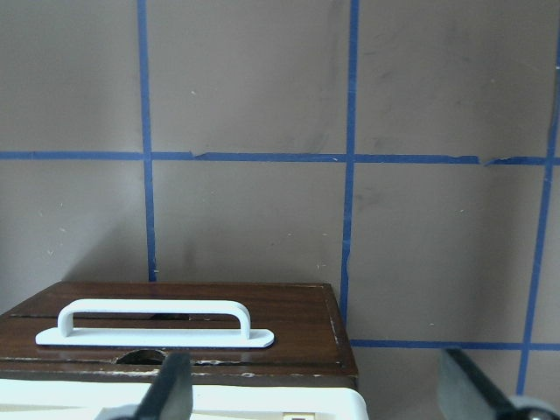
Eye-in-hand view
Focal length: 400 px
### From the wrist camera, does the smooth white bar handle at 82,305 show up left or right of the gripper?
left

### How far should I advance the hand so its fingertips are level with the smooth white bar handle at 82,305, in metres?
0.188

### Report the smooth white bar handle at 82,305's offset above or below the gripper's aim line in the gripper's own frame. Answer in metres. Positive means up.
-0.042

